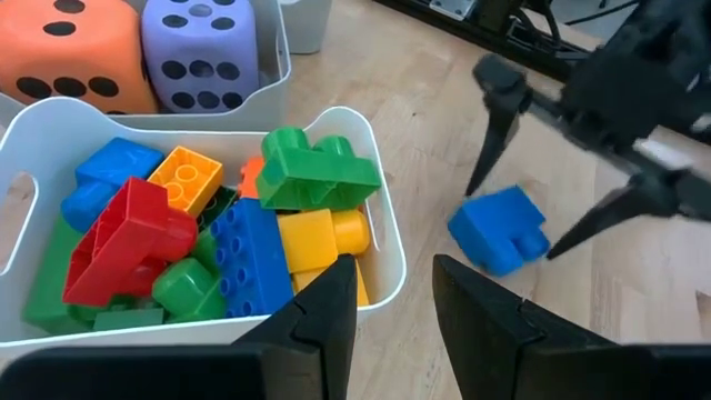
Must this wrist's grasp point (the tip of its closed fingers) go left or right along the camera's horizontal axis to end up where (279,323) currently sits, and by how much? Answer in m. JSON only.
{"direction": "left", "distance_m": 0.024}

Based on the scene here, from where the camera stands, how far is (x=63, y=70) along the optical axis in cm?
22.3

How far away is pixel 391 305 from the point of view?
252mm

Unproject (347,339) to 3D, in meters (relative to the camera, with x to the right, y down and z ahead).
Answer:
(-0.003, 0.032, 0.084)

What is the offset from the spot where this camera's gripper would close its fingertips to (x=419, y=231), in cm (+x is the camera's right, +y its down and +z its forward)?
(3.9, 0.4, 18.4)

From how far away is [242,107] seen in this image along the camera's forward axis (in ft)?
0.80

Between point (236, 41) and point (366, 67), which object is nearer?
point (236, 41)

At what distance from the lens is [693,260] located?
33.5 centimetres

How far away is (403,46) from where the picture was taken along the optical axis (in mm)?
446

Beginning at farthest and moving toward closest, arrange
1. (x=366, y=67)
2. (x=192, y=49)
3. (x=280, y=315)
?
(x=366, y=67)
(x=192, y=49)
(x=280, y=315)

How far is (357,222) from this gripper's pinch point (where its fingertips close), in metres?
0.10

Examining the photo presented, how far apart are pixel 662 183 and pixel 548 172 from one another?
0.472 feet

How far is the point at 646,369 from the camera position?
0.04 m

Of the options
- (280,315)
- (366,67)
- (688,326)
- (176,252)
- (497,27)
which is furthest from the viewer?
(497,27)

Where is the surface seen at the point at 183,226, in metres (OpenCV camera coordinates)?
(-0.087, 0.011, 0.178)

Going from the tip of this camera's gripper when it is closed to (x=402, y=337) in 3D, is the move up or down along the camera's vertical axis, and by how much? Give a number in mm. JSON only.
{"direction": "down", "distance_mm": 71}

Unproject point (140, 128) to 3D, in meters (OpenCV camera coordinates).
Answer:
(-0.145, -0.050, 0.238)

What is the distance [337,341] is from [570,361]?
0.04 meters

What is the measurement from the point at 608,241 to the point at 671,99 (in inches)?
7.28

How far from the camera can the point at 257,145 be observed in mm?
258

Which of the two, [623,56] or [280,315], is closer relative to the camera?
[280,315]

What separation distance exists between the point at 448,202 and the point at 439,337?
0.389ft

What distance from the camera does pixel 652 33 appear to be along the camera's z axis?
0.660ft

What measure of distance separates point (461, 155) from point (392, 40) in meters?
0.19

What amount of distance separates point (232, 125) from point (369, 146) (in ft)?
0.34

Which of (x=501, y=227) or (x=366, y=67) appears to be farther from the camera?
(x=366, y=67)

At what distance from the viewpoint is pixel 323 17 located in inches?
14.59
